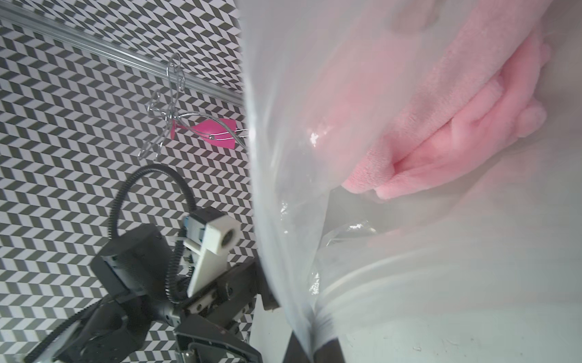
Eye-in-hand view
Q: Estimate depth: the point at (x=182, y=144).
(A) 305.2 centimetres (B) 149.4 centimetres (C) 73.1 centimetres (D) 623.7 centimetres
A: C
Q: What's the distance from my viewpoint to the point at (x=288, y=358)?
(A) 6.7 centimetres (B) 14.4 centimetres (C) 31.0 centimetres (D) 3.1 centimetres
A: A
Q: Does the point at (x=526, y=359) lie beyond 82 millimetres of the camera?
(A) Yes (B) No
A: A
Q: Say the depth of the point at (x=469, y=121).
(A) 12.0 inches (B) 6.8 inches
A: B
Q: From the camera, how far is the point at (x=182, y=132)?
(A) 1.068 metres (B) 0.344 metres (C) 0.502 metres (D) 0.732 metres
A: D
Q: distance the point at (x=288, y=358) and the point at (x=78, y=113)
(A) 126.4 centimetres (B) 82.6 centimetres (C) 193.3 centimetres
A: B
